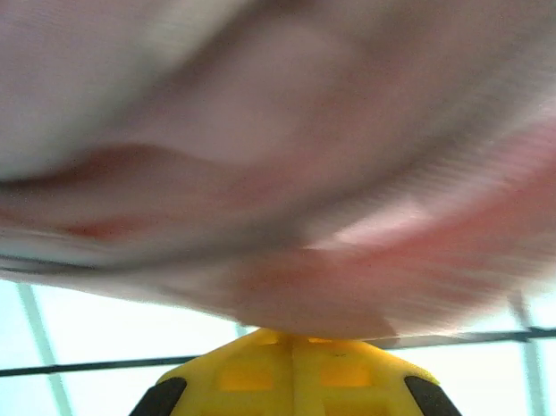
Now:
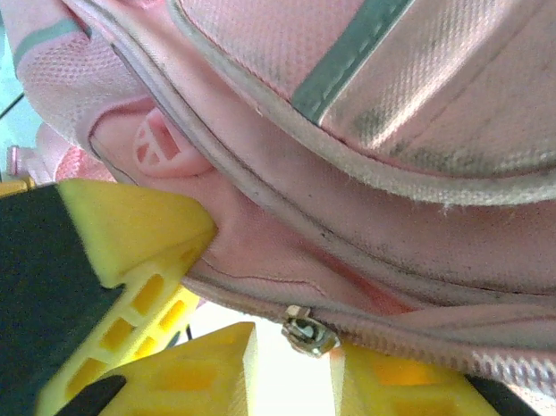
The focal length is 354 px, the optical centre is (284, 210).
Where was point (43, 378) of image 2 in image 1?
out of view
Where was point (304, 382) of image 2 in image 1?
out of view
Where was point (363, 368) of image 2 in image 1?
on the gripper
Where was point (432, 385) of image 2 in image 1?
on the gripper
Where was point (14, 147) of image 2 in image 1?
out of view
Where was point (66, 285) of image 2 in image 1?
out of view
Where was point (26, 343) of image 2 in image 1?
out of view
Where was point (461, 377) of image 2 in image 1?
on the gripper
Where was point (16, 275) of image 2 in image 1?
out of view
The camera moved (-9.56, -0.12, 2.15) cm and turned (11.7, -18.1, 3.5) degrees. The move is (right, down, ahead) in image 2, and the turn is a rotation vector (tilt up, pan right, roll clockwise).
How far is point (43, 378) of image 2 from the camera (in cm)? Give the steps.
In image 1: out of view, so can't triangulate
Depth ≈ 6.8 cm
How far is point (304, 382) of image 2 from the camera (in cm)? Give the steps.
In image 1: out of view, so can't triangulate
Depth ≈ 17.1 cm
